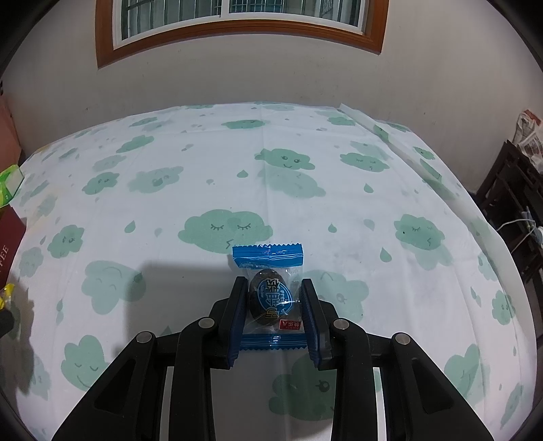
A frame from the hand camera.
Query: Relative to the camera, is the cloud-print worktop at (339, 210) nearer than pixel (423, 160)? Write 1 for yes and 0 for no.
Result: 1
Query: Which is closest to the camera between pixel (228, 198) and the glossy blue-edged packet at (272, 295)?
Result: The glossy blue-edged packet at (272, 295).
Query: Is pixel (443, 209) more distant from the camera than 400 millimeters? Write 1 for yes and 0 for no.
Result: 0
